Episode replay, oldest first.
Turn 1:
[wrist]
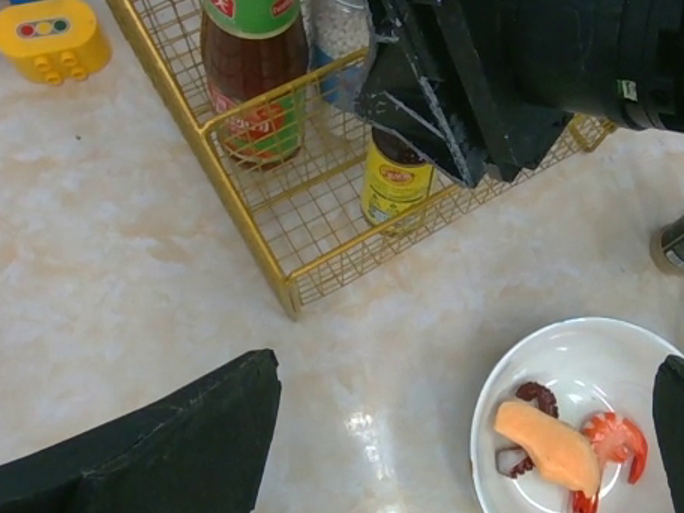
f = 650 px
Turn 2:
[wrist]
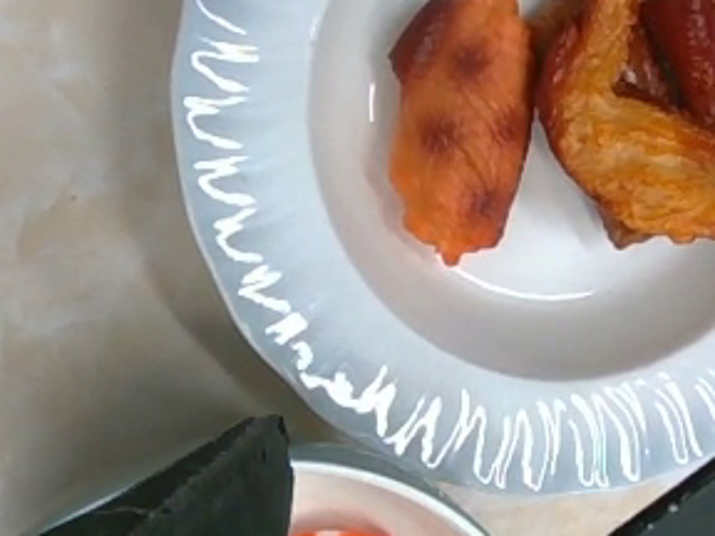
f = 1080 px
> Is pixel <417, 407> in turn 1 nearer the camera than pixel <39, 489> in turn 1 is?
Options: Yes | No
No
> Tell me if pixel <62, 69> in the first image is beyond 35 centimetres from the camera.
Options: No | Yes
Yes
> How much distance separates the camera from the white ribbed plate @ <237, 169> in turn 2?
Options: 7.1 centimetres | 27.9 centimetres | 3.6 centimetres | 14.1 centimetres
27.9 centimetres
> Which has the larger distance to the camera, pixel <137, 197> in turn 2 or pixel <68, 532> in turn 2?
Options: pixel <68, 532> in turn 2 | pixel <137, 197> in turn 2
pixel <137, 197> in turn 2
